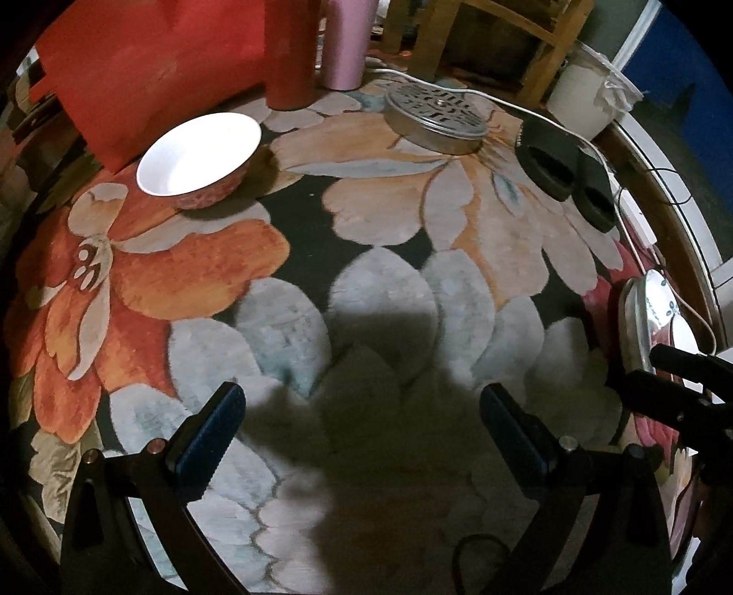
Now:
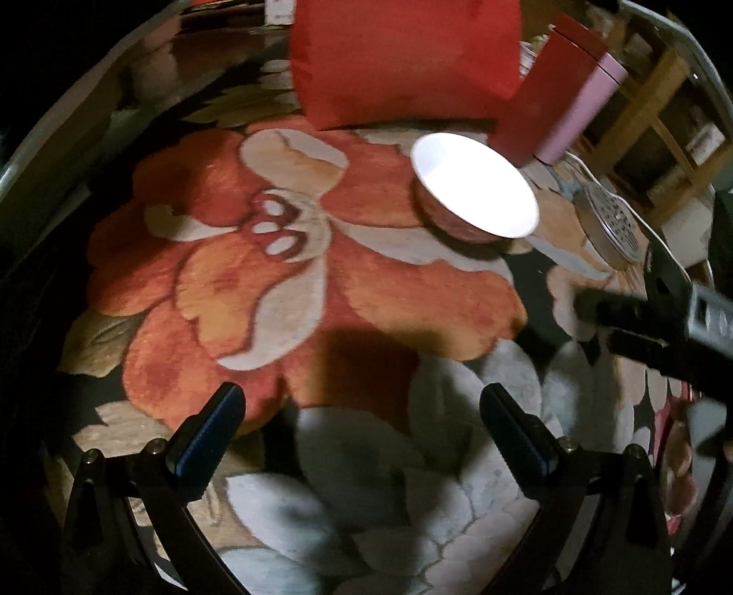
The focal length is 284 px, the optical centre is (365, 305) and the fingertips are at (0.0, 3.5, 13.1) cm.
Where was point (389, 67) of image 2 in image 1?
[131, 102]
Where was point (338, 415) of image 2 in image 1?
[128, 392]
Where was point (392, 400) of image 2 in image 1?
[158, 369]
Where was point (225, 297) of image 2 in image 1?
[65, 332]
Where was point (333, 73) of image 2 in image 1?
[97, 132]
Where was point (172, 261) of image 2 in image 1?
[41, 322]
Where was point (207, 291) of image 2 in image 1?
[57, 333]
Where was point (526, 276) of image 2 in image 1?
[291, 206]
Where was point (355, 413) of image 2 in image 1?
[136, 387]
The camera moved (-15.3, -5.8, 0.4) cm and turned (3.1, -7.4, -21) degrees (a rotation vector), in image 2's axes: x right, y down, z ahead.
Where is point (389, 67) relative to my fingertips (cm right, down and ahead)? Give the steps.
In image 1: (131, 102)
Lens distortion: too large to triangulate
Depth by eye ≈ 19.0 cm
Right of the camera ≈ 2.2 cm
Down from the camera ≈ -21.7 cm
From the fingertips = (right, down, depth) − fingertips = (2.2, -21.7, 19.0) − (0.0, 3.5, 13.1) = (2.2, -25.2, 5.9) cm
Between the fingers? no
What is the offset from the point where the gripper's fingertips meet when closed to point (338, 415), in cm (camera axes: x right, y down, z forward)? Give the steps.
In image 1: (128, 392)
Lens distortion: too large to triangulate
Depth by eye ≈ 16.4 cm
Right of the camera ≈ -1.6 cm
Down from the camera ≈ 6.8 cm
From the fingertips = (right, down, depth) − fingertips = (-1.6, 6.8, 16.4) − (0.0, 3.5, 13.1) = (-1.6, 3.3, 3.3) cm
Between the fingers? no
